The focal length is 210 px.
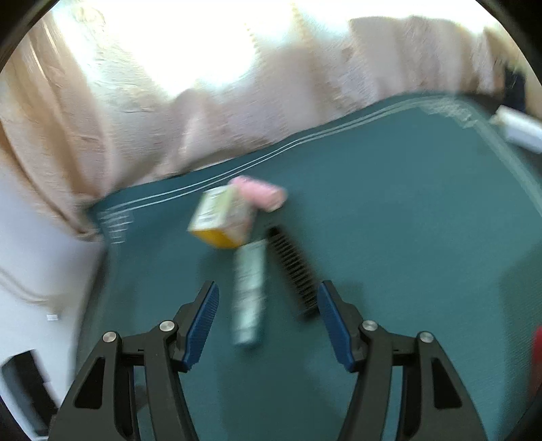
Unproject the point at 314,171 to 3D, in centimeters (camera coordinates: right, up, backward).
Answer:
(5.7, 7.2, -24.0)

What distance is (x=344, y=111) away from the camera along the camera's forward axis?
0.269 metres

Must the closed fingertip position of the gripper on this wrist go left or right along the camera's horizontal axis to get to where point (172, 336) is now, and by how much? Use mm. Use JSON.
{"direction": "left", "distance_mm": 39}

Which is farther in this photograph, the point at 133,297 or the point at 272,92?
the point at 133,297

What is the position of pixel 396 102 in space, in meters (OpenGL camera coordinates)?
(0.202, 0.200, -0.229)

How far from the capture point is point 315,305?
0.138 meters

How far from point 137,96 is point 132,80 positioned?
2.8 cm

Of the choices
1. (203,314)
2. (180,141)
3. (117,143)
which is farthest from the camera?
(180,141)

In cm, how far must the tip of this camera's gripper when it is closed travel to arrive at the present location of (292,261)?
4.4

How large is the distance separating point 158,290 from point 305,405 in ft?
0.765

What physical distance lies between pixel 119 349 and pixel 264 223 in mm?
189

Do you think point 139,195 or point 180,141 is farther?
point 139,195

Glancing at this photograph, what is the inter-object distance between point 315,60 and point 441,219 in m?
0.238

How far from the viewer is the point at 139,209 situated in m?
0.388

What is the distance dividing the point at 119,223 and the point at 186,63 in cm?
36.3

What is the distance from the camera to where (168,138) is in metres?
0.296

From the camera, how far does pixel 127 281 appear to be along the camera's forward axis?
1.029 ft

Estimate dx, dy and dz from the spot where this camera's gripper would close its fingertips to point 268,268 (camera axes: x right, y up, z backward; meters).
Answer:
(0.001, 0.002, -0.062)

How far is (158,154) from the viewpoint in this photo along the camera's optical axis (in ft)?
1.039

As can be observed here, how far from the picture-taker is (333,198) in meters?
0.202

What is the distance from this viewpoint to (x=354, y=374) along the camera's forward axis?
0.343ft

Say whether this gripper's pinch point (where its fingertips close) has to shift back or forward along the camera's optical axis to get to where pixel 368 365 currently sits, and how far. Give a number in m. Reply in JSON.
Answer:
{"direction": "back", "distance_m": 0.077}

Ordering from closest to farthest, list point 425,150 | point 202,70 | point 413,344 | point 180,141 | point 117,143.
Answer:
point 413,344, point 425,150, point 202,70, point 117,143, point 180,141

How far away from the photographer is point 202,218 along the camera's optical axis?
8.37 inches

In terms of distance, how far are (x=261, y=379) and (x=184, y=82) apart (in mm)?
363

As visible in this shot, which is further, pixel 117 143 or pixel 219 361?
pixel 117 143

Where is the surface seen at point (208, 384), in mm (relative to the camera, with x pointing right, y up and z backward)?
(-52, -137, -143)
